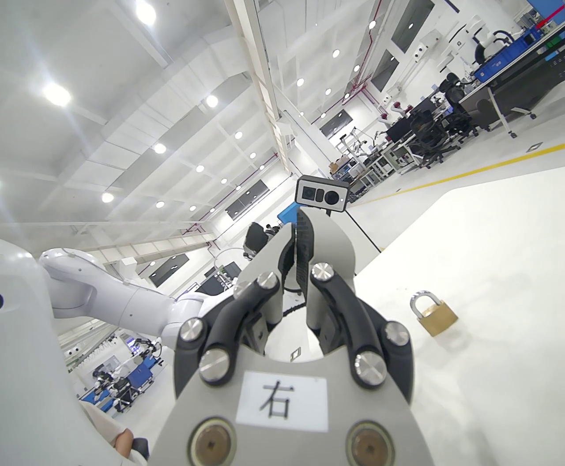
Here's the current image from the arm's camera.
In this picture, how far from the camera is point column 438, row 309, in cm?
27.2 centimetres or so.

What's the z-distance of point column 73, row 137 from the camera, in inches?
Roughly 118.8 inches from the viewpoint.

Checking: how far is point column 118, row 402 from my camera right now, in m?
Looks like 3.885 metres.

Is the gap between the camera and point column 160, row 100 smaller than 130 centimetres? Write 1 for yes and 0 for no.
0

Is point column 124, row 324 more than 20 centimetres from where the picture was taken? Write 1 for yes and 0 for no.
1

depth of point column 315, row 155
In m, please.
Looks like 5.704 metres.

